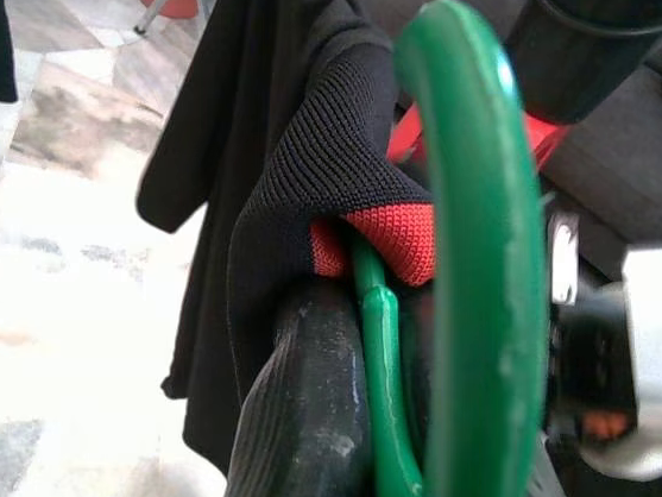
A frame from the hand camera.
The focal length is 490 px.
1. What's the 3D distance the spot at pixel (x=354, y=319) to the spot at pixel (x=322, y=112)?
42 millimetres
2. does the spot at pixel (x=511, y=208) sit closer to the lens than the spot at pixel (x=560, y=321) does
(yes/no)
yes
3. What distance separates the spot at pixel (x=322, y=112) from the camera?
90 millimetres
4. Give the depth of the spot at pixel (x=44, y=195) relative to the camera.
956 millimetres
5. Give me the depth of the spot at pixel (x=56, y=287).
864 millimetres
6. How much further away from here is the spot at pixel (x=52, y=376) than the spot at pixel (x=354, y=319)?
710 millimetres
